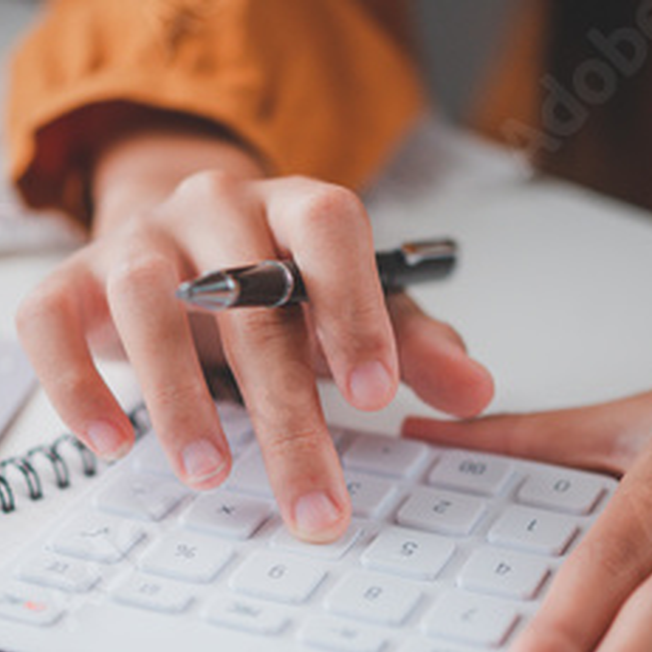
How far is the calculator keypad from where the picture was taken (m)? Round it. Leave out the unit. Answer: 0.43
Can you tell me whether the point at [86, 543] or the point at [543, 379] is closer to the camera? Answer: point at [86, 543]
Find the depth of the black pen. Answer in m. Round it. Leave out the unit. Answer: 0.47
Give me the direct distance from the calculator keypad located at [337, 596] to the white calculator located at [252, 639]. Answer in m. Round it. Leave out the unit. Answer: 0.02
